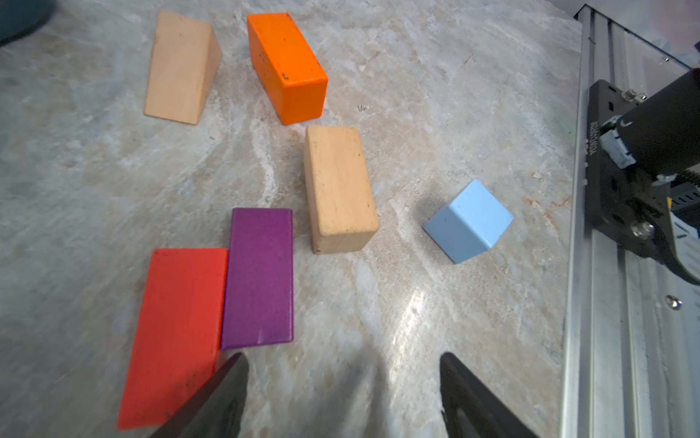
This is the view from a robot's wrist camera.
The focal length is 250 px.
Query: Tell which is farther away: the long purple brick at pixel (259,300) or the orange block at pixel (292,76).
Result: The orange block is deeper.
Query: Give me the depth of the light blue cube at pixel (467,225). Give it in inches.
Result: Around 5.1 inches.
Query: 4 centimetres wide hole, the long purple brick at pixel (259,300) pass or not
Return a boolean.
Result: true
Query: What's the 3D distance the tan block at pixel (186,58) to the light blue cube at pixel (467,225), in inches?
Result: Close to 7.3 inches.
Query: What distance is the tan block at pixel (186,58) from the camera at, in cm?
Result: About 14.5 centimetres.
